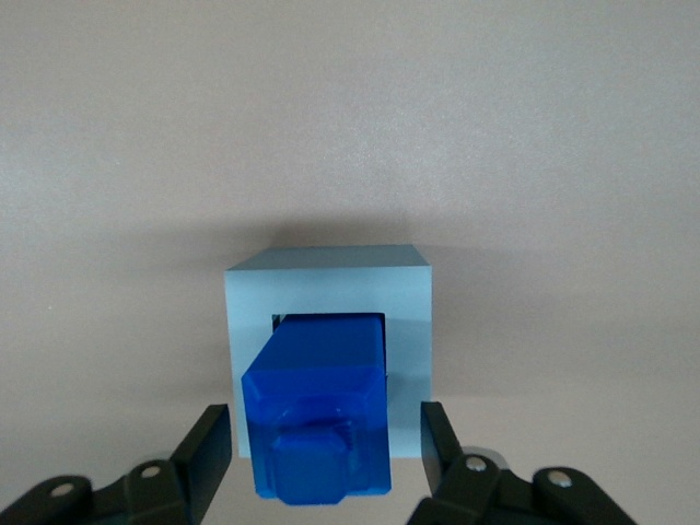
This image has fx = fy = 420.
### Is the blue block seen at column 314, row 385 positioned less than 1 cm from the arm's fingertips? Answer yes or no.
No

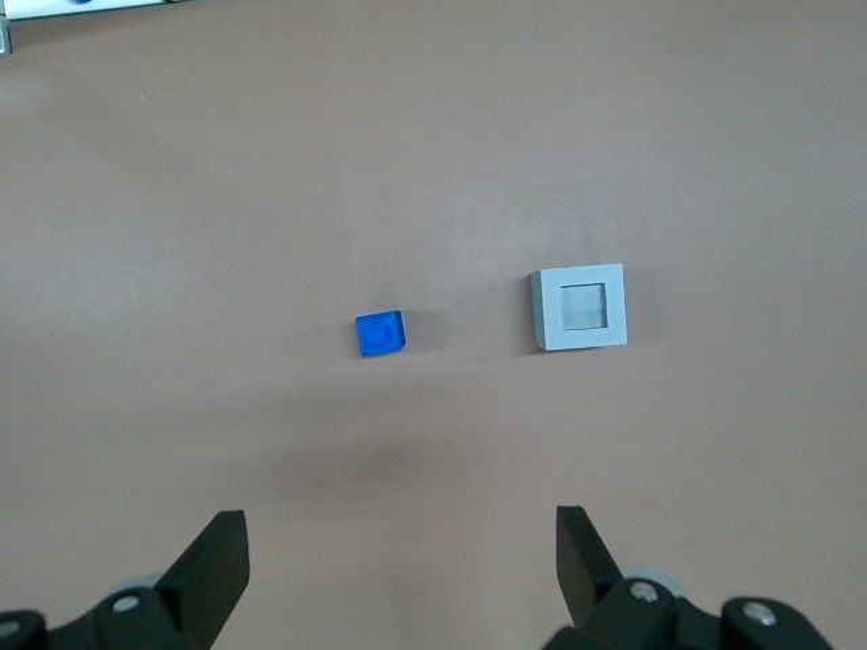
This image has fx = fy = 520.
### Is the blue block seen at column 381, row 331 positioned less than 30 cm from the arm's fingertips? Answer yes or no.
No

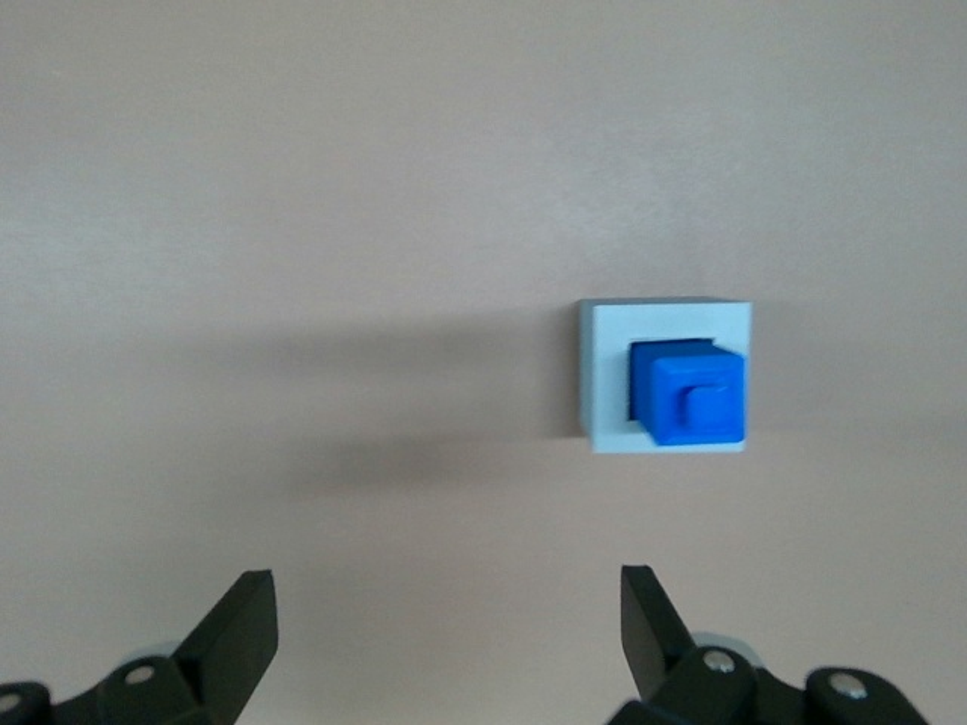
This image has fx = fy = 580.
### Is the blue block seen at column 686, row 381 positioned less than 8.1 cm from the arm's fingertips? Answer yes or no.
No

